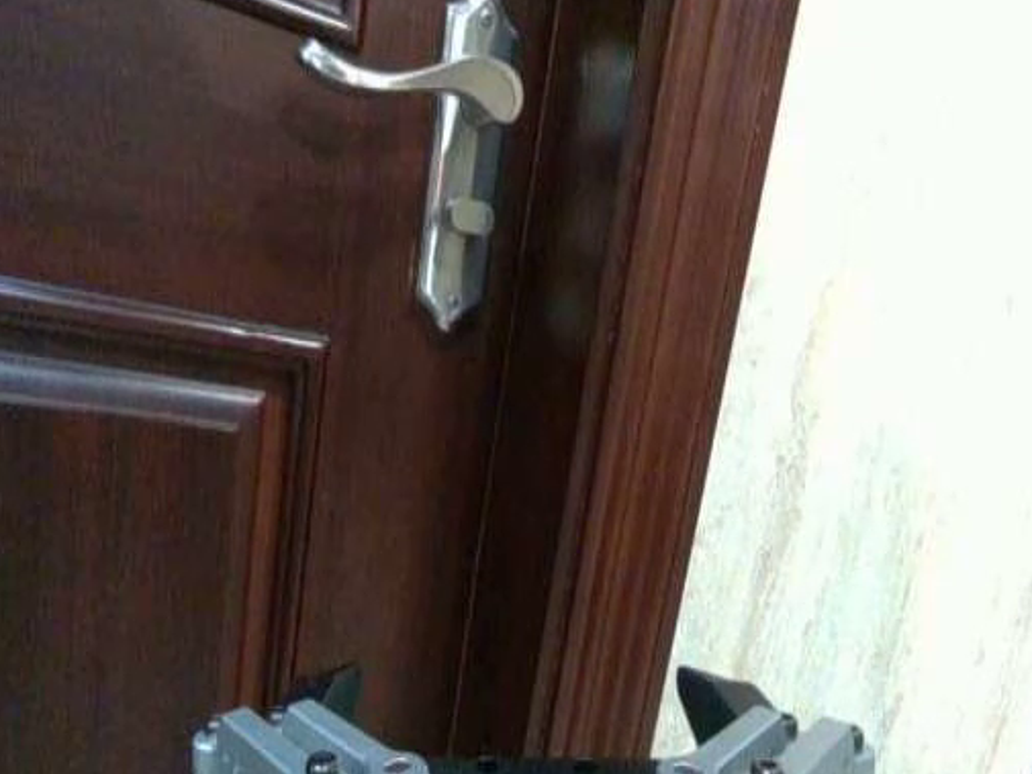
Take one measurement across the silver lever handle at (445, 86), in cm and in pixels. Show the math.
Actual size ≈ 11.1 cm
Opposite edges: (317, 73), (523, 94)
Size in the image = √((523 - 317)² + (94 - 73)²) = 207 px
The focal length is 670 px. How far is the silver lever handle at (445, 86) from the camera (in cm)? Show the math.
Depth = focal length · actual size / size in the image = 670 · 11.1 / 207 = 35.9 cm
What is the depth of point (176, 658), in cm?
40.5
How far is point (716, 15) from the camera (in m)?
0.33
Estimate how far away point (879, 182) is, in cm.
40.6
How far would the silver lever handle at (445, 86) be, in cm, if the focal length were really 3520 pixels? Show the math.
Depth = focal length · actual size / size in the image = 3520 · 11.1 / 207 = 188.8 cm
